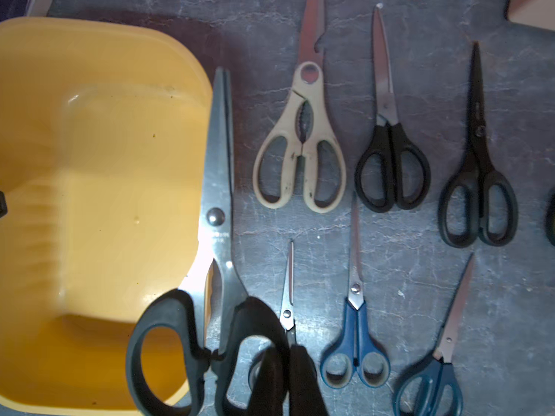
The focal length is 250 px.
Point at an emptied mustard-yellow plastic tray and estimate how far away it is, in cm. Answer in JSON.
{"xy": [78, 217], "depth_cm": 22.5}
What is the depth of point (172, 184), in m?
0.227
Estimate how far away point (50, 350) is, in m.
0.206
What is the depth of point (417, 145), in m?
0.236
